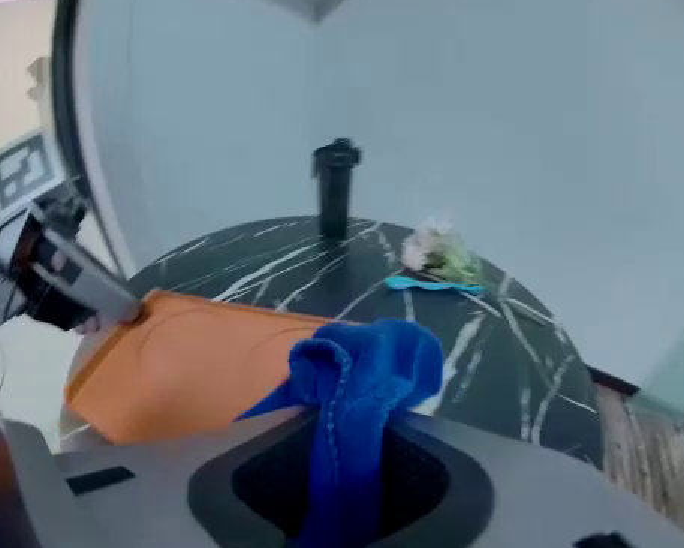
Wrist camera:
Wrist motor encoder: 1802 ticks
Q: Is the surface at 374,273 more than 0.7 meters from where the picture was taken? Write 1 for yes and 0 for no.
A: 0
Q: How far does the surface at 457,346 lie from the point of view of this shot? Answer in a sentence.
A: From the viewpoint of this photo, the surface at 457,346 is 0.261 meters away.
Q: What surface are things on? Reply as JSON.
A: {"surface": "round dark table with white veins"}
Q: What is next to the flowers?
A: a light blue utensil-like object
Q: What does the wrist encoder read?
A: 1802 ticks
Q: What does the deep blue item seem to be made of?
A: It seems to be made of soft fabric.
